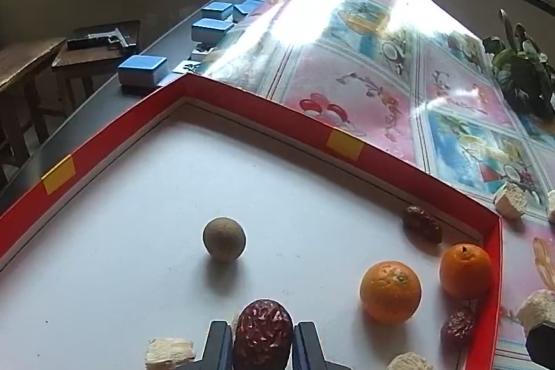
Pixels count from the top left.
Which statement about distance from the camera is true: the brown ball-shaped fruit seen at x=224, y=239 is nearer or the wrinkled red date is nearer?
[A] the wrinkled red date is nearer
[B] the brown ball-shaped fruit is nearer
[A]

If you convert top-origin pixel y to y-up coordinates using y' = height - y, which has the larger y', the wrinkled red date or the brown ball-shaped fruit seen at x=224, y=239?
[A] the brown ball-shaped fruit
[B] the wrinkled red date
[A]

With y measured upward from the image's bottom edge, which of the brown ball-shaped fruit seen at x=224, y=239 or the wrinkled red date comes first when sorting by y descending?
[A] the brown ball-shaped fruit
[B] the wrinkled red date
[A]

